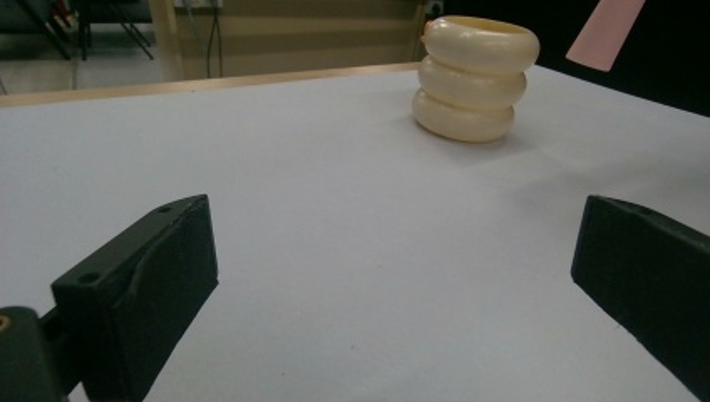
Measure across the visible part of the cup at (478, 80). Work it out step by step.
Physical size ≈ 10.0 cm
Opposite edges: (417, 71), (524, 87)
Size in pixels = sqrt((524 - 417)^2 + (87 - 71)^2) = 108 px
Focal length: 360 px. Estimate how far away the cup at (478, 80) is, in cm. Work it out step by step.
Distance = focal length * physical size / size in pixels = 360 * 10.0 / 108 = 33.3 cm
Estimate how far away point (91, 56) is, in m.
2.731
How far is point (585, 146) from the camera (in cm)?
38.3
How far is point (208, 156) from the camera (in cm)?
29.0
